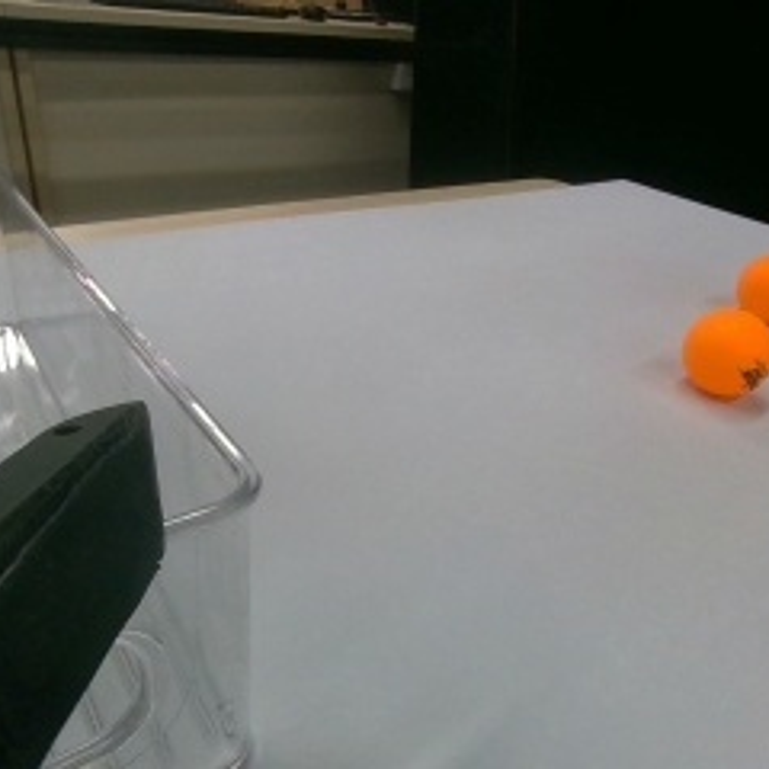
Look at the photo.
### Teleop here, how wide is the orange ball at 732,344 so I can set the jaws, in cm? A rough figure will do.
Roughly 4 cm.

